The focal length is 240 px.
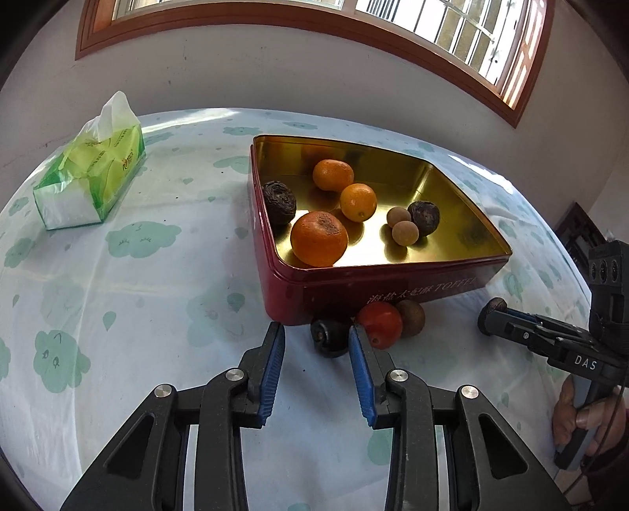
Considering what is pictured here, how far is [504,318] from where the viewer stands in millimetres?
144

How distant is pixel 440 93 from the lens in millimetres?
533

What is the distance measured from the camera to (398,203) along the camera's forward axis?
277mm

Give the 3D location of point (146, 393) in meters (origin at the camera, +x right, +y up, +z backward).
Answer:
(-0.092, -0.069, -0.094)

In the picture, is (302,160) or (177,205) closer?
(177,205)

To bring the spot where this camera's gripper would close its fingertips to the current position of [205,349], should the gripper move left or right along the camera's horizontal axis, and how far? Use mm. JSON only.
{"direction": "left", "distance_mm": 62}

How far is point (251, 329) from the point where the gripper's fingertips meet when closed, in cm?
3.9

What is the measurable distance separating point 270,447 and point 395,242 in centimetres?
19.9

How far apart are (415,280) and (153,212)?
220 mm

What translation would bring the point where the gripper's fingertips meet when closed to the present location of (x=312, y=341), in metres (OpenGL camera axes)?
(-0.002, -0.010, -0.011)

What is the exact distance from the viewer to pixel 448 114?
59.1cm

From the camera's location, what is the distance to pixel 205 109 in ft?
1.26

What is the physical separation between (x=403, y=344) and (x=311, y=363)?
0.07 metres

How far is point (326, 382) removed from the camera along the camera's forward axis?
0.413 feet

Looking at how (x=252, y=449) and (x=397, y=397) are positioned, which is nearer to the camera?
(x=397, y=397)

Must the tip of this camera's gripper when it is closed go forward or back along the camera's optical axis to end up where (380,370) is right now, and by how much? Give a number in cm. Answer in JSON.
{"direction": "back", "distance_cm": 4.9}

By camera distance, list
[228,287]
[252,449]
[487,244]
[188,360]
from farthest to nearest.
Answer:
[487,244], [228,287], [188,360], [252,449]

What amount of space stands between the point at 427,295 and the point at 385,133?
484 millimetres

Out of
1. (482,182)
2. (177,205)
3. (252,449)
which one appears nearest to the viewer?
(252,449)

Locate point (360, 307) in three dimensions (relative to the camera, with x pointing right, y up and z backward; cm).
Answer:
(2.8, -2.5, -14.8)

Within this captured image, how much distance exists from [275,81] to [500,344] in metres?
0.67

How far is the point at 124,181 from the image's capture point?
0.18m

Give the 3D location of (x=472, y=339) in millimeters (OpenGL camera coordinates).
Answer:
(132, -62, -166)

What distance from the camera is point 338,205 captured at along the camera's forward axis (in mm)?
241

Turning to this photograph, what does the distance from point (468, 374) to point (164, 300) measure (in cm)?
22.2

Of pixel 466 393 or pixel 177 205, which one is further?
pixel 177 205

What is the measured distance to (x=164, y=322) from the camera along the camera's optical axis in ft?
0.41
